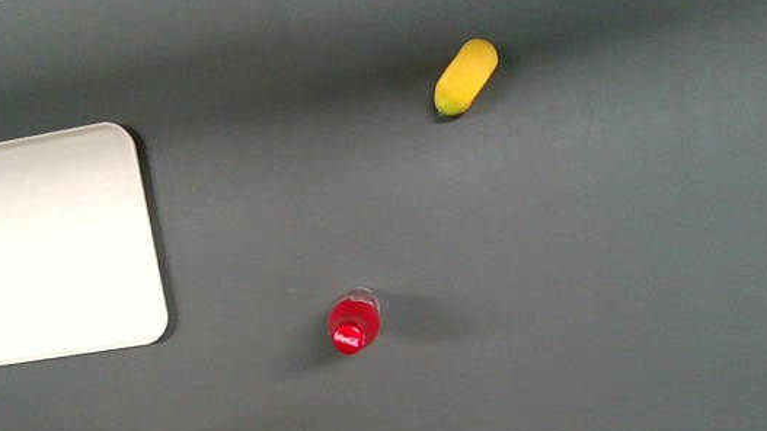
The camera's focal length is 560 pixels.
Q1. Tallying items from right to left across the image, does the yellow lemon-like fruit seen at [466, 74] get tallied before the round red cap seen at [350, 337]?
A1. yes

Q2. A guess about which side of the yellow lemon-like fruit seen at [466, 74] the round red cap seen at [350, 337] is on turned out correct. Which side was guessed, right or left?
A2. left

Q3. In a coordinate system for this image where y increases upward, would the yellow lemon-like fruit seen at [466, 74] get a lower y value than the round red cap seen at [350, 337]?
A3. no

